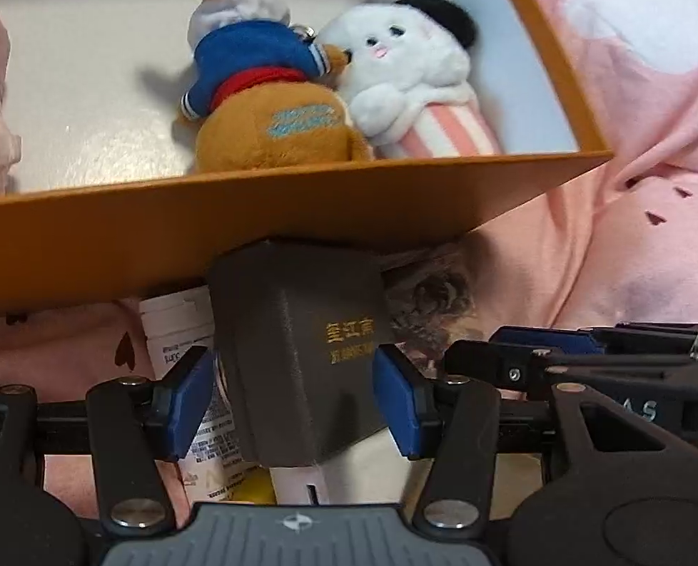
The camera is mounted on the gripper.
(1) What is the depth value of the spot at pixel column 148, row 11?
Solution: Roughly 244 millimeters from the viewpoint.
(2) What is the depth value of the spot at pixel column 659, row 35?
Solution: Roughly 300 millimeters from the viewpoint.
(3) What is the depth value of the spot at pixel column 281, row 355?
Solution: Roughly 167 millimeters from the viewpoint.
